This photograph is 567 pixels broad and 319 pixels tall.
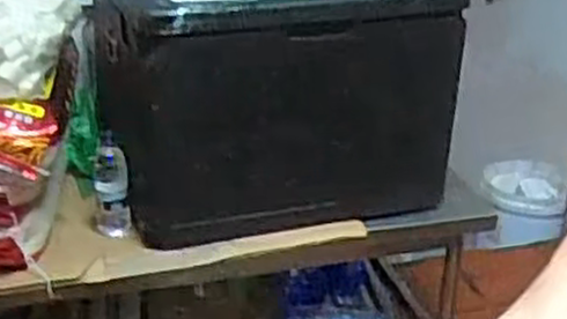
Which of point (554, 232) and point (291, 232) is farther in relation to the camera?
point (554, 232)

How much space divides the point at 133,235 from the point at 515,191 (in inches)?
58.63

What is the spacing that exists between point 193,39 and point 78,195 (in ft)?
1.485

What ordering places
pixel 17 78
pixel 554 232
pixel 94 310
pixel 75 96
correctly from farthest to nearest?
1. pixel 554 232
2. pixel 75 96
3. pixel 94 310
4. pixel 17 78

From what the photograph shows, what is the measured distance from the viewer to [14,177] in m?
1.578

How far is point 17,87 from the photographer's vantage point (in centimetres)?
160.1

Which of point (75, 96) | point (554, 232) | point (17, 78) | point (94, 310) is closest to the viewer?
point (17, 78)

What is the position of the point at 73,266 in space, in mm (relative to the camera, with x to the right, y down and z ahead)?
(-391, 199, 1673)

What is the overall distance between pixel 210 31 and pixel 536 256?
1.495 meters

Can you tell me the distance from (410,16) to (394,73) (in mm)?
182

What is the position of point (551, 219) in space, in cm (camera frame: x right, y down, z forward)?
(82.7, 18.4, 277.5)

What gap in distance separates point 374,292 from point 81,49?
871 millimetres

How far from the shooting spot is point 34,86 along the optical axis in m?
1.636

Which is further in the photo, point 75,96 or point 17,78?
point 75,96

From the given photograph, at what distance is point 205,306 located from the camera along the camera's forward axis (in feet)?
6.328

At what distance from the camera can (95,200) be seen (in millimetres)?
1770

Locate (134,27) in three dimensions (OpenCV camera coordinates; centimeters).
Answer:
(-26.2, -23.3, 158.7)

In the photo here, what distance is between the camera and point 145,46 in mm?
1643

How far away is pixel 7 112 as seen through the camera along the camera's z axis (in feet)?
5.182

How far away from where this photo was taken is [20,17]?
62.34 inches

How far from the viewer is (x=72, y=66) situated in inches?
81.36

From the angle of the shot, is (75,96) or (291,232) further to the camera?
(75,96)

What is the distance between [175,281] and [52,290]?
0.233 meters
